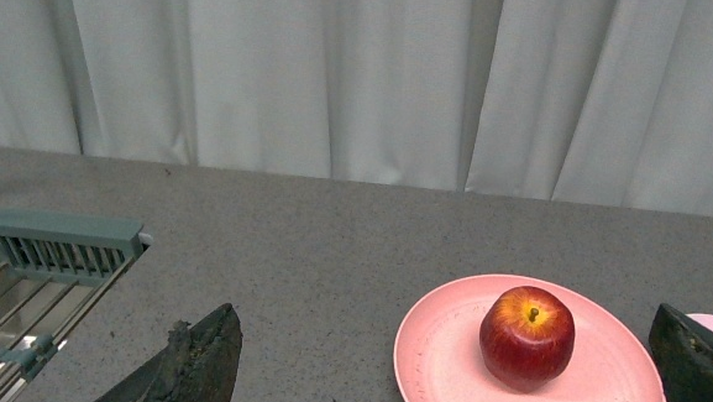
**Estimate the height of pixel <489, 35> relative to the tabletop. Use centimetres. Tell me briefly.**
Pixel <489, 35> is 22.0 centimetres above the tabletop.

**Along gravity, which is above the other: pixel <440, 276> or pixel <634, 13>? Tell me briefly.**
Of pixel <440, 276> and pixel <634, 13>, pixel <634, 13> is higher.

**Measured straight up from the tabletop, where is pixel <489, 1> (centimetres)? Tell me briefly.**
Measured up from the tabletop, pixel <489, 1> is at 26.0 centimetres.

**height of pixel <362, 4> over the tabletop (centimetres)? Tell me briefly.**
Relative to the tabletop, the height of pixel <362, 4> is 24.8 centimetres.

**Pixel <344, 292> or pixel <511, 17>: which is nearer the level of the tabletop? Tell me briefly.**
The one that's lower is pixel <344, 292>.

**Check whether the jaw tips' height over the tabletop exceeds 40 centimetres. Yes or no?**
no

